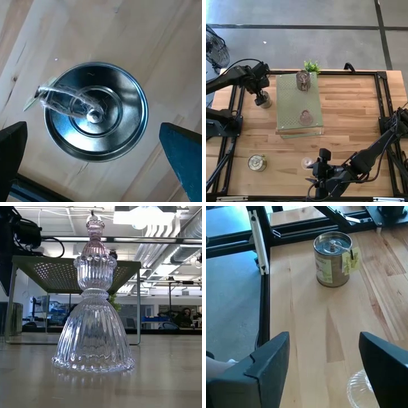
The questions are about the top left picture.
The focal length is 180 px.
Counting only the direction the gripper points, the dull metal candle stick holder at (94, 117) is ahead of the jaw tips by 2.3 cm.
